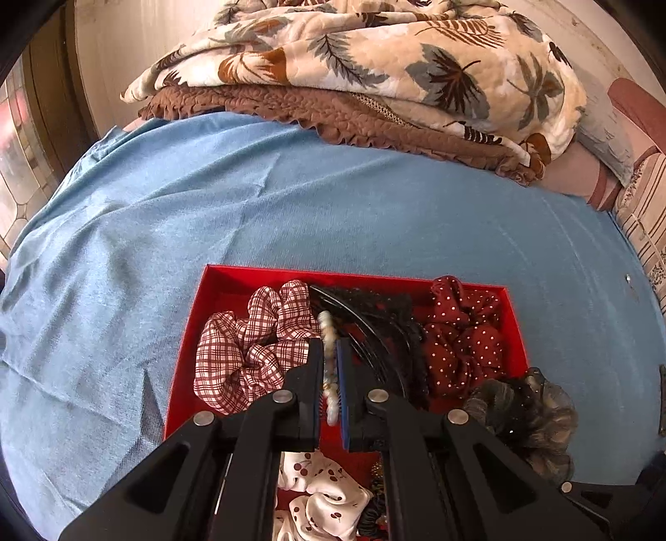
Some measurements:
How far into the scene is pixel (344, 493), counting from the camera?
9.1 cm.
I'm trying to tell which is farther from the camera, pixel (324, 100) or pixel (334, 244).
Pixel (324, 100).
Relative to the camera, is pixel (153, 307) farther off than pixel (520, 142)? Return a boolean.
False
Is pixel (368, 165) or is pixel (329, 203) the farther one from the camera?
Pixel (368, 165).
